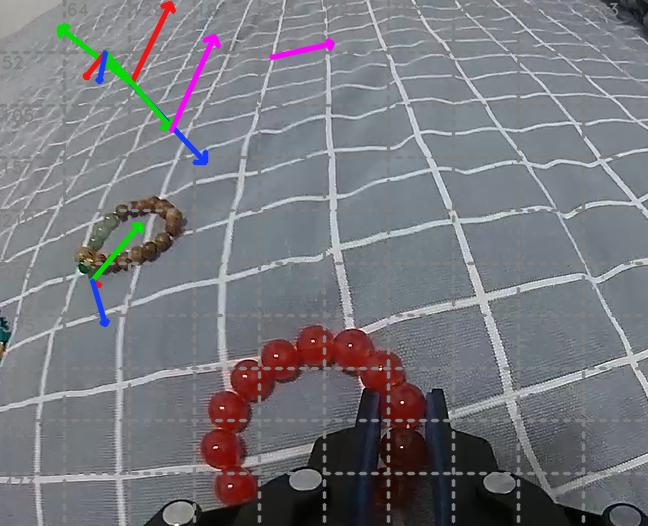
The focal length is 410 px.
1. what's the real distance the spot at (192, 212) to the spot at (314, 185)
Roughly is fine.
6 cm
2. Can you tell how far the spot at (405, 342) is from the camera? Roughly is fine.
13 cm
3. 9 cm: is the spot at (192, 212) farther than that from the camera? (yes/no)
yes
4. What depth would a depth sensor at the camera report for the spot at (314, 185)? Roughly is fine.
19 cm
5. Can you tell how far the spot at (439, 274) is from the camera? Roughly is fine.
15 cm
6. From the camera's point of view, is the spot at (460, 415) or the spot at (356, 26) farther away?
the spot at (356, 26)
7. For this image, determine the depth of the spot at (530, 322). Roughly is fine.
13 cm
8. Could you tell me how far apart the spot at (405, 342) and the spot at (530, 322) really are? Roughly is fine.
4 cm
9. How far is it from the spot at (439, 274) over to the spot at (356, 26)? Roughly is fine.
31 cm
